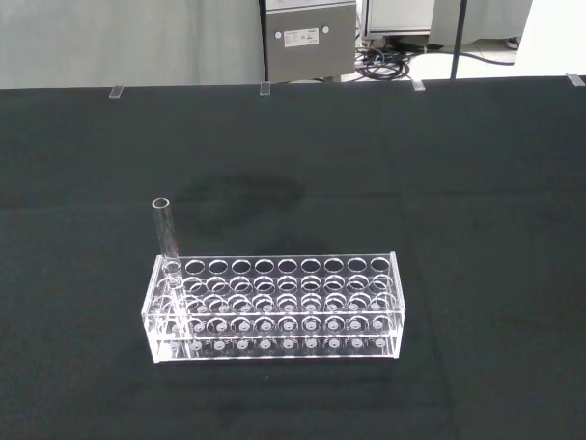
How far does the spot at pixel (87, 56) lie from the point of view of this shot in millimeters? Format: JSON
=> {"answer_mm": 1858}
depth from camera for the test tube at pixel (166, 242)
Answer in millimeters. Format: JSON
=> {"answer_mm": 588}
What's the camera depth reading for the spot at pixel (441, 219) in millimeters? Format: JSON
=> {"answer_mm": 772}
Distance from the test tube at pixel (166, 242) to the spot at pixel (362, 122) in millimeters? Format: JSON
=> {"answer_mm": 482}
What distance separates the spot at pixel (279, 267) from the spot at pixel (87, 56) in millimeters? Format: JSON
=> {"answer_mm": 1493}
